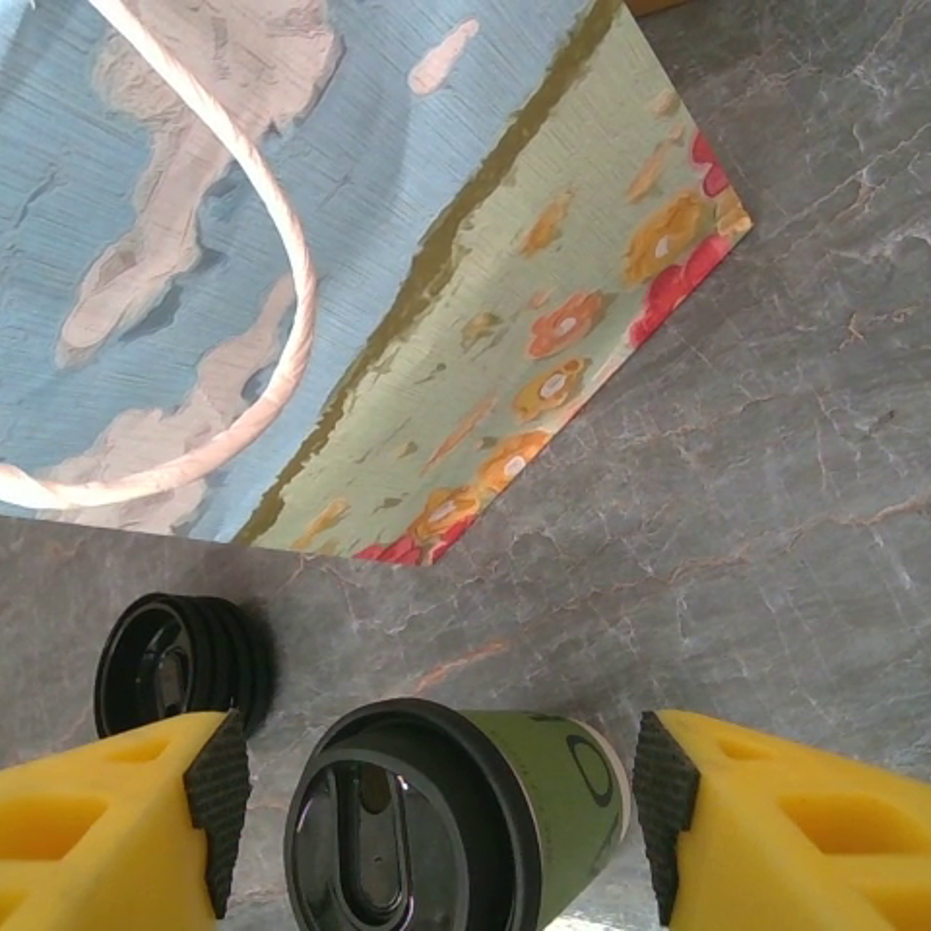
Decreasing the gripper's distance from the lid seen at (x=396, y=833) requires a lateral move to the left.
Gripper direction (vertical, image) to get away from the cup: up.
